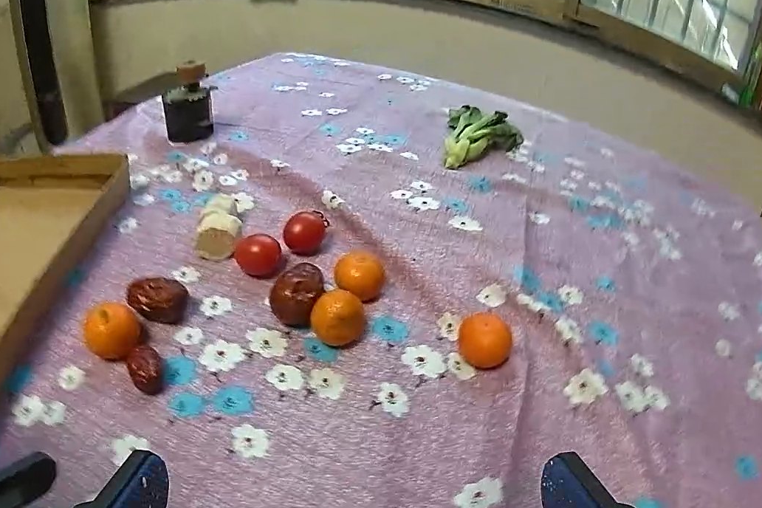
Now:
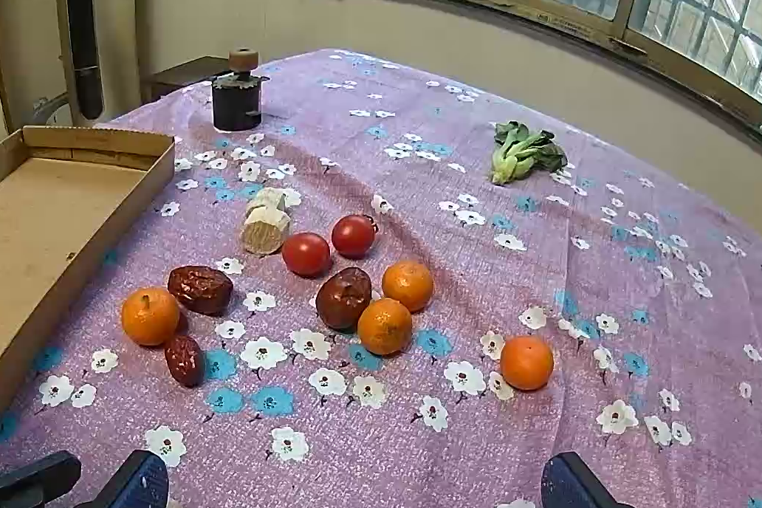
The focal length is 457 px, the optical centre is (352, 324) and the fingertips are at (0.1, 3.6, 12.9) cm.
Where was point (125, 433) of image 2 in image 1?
[93, 445]
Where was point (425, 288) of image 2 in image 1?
[376, 276]
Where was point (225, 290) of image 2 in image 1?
[181, 298]
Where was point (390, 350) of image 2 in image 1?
[345, 340]
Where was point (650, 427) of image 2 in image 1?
[622, 394]
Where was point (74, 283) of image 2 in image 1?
[40, 305]
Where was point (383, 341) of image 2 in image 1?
[337, 332]
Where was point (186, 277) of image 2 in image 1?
[142, 289]
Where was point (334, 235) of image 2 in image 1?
[286, 234]
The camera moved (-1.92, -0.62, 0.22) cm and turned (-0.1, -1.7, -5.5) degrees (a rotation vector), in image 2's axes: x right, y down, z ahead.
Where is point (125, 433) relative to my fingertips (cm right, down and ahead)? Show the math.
In image 1: (93, 445)
Lens distortion: too large to triangulate
Depth by eye ≈ 21.5 cm
Right of the camera ≈ -12.0 cm
Down from the camera ≈ 5.8 cm
Offset = (right, down, depth) - fingertips = (-12.0, 5.8, 21.5) - (0.1, 3.6, 12.9) = (-12.1, 2.2, 8.6) cm
Would the fingertips close on that exact spot? no
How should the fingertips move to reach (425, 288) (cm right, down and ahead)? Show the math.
In image 1: (376, 276)
Lens distortion: small
Without the rotation = (376, 276) rotated by (0.1, 1.7, 5.5) degrees = (394, 278)
Disparity in x = 394 - 425 = -31 px
Pixels from centre = 394 - 352 = 42 px
Depth = (focal length × move right - pixels from centre × move ahead) / disparity = (457 × (-1.92) - 42 × 0.22) / (-31) = (-877.44 - 9.24) / (-31) = -886.68 / (-31) = 28.6 cm
Right of the camera = (x - centre x) × depth / focal length = (425 - 352) × 28.6 / 457 = 4.6 cm
Down from the camera = (y - centre y) × depth / focal length = (288 - 324) × 28.6 / 457 = -2.3 cm
Offset = (right, down, depth) - fingertips = (4.6, -2.3, 28.6) - (0.1, 3.6, 12.9) = (4.5, -5.9, 15.7) cm
Would the fingertips close on that exact spot? no
